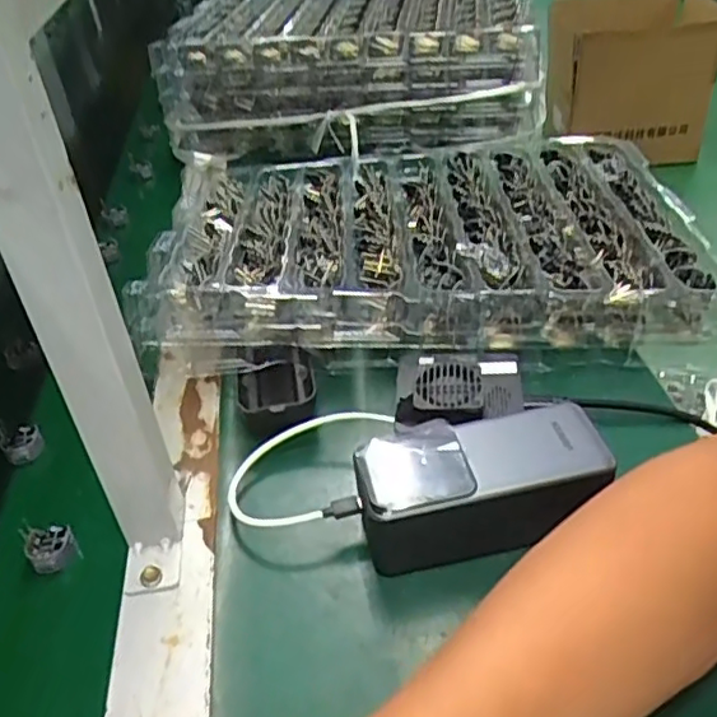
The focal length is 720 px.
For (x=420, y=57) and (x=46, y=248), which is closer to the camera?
(x=46, y=248)

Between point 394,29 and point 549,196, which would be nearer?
point 549,196

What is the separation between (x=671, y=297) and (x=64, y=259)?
1.285 ft

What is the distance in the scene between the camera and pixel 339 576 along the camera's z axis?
38.4 centimetres

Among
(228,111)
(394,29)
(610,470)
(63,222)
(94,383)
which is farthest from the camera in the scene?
(228,111)

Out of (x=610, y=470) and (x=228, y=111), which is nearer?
(x=610, y=470)

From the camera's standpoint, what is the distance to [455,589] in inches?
14.90

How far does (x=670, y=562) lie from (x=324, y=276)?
29.1cm

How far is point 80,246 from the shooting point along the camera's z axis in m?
0.30

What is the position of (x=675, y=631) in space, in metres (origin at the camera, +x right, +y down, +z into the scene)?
(0.120, 0.103, 0.277)

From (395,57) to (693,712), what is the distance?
2.052ft

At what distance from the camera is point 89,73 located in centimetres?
173.0

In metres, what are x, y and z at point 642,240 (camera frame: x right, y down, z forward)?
(0.207, -0.086, 0.528)

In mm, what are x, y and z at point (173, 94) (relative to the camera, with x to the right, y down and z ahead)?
(-199, -284, 766)

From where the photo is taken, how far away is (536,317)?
0.49 metres

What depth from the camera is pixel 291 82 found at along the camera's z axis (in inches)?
29.84

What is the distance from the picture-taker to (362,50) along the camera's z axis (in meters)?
0.74

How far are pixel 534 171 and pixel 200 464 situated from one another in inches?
14.76

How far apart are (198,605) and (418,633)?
11.6 centimetres

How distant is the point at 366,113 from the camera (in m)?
0.76

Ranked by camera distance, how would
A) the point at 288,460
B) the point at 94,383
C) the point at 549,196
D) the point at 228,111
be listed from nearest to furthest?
the point at 94,383, the point at 288,460, the point at 549,196, the point at 228,111

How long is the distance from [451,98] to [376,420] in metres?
0.43

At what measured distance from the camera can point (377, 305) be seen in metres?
0.48
